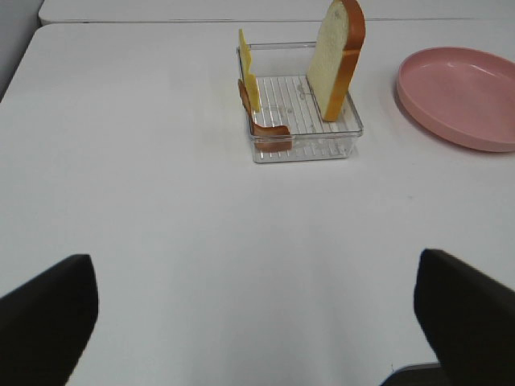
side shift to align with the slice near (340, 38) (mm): 105 right
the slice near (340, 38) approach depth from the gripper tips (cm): 39.1
